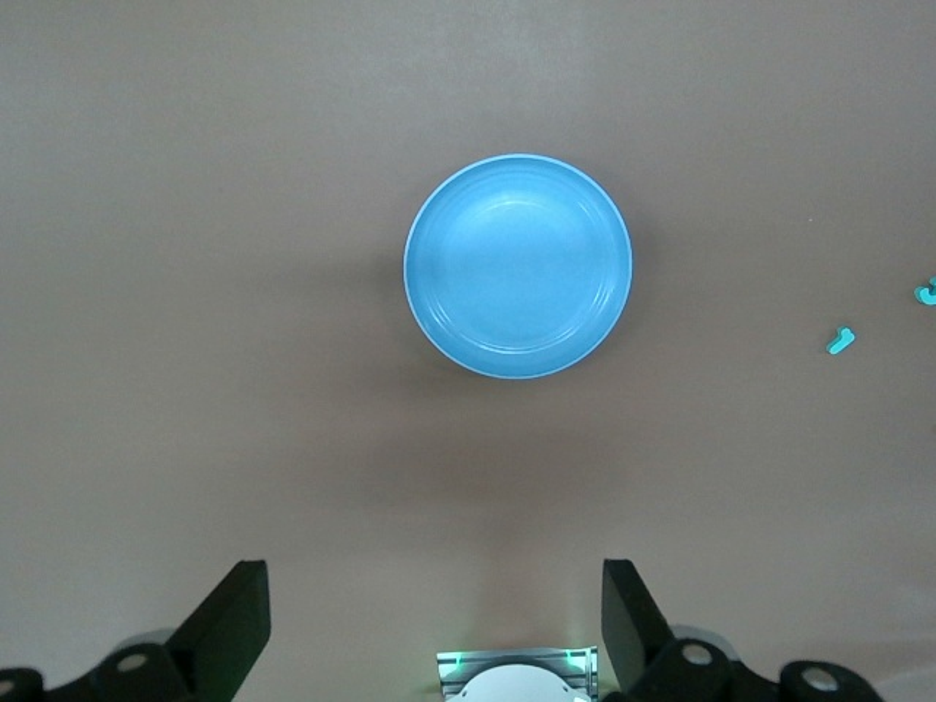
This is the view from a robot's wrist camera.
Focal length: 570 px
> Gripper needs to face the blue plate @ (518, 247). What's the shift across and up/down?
It needs 5.0 centimeters to the right and 12.9 centimeters up.
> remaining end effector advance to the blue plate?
35.0 centimeters more.
